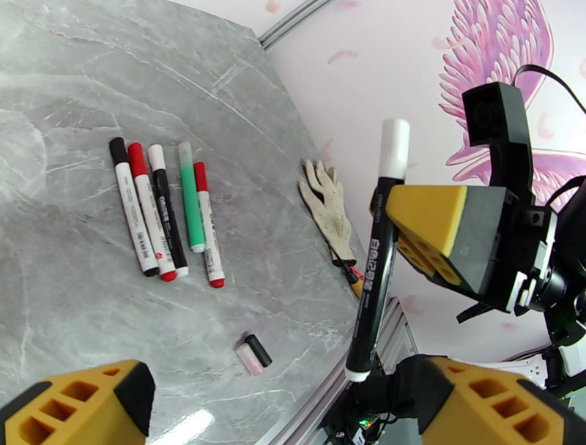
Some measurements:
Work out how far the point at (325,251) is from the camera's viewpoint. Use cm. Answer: The depth is 51.3 cm.
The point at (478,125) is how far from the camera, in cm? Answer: Maybe 17.0 cm.
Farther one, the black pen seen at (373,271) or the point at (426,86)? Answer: Looks like the point at (426,86).
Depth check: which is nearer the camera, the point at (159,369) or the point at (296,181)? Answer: The point at (159,369).
